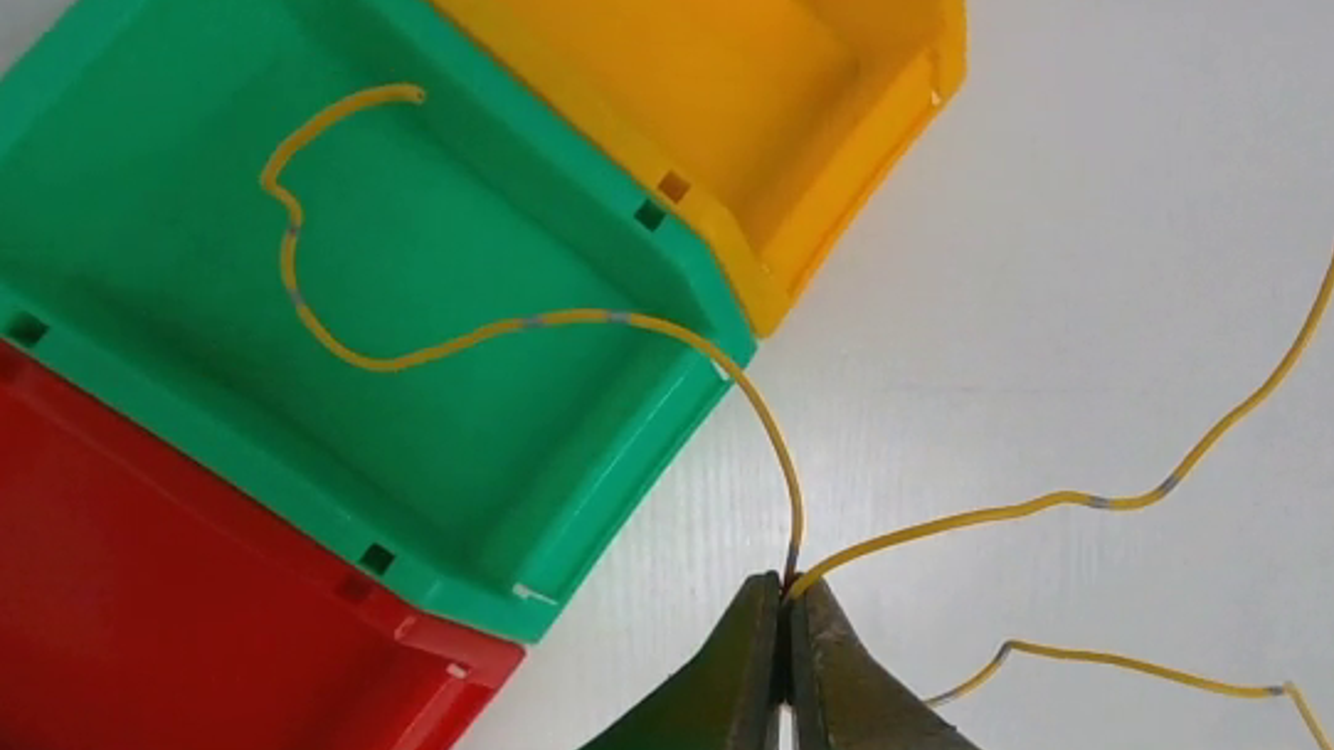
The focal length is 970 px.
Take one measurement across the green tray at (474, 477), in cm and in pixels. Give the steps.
Actual size ~ 11.9 cm
Opposite edges: (191, 454), (507, 75)
Size in pixels = sqrt((507 - 191)**2 + (454 - 75)**2) = 493 px
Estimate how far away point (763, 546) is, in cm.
35.7
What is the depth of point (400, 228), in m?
0.306
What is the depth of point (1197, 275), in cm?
41.0
